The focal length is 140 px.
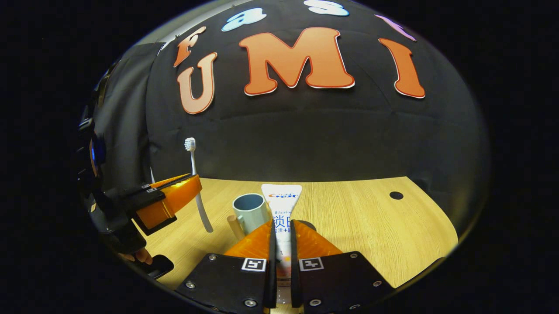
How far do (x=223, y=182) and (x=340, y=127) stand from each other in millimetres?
527

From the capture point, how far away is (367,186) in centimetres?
40.9

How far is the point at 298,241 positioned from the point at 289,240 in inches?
0.42

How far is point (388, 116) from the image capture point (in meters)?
0.323

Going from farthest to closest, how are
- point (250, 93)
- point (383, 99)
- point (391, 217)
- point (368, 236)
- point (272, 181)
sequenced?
point (272, 181)
point (250, 93)
point (383, 99)
point (391, 217)
point (368, 236)

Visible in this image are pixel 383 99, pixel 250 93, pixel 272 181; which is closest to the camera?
pixel 383 99

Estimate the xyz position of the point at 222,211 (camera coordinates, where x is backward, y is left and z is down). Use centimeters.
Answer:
(-37.7, 18.0, 17.1)

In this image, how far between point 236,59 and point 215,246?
25.42 inches

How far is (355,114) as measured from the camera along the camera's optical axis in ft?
1.169

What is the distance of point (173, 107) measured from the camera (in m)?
0.529

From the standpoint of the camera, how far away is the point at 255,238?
100 millimetres

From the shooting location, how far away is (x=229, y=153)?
549 millimetres

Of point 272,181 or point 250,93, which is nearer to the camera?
point 250,93

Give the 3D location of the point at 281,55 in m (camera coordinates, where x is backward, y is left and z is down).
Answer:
(-0.316, -0.001, -0.374)

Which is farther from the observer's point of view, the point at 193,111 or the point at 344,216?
the point at 193,111

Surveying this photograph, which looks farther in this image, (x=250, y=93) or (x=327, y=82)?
(x=250, y=93)

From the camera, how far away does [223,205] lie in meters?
0.411

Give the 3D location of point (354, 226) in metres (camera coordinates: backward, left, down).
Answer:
(-0.260, -0.167, 0.170)

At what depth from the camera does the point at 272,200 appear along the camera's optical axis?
0.155m

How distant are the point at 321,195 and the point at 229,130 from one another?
419 mm

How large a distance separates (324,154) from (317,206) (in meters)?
0.193

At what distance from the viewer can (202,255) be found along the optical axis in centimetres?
20.6

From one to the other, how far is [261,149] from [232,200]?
0.744ft
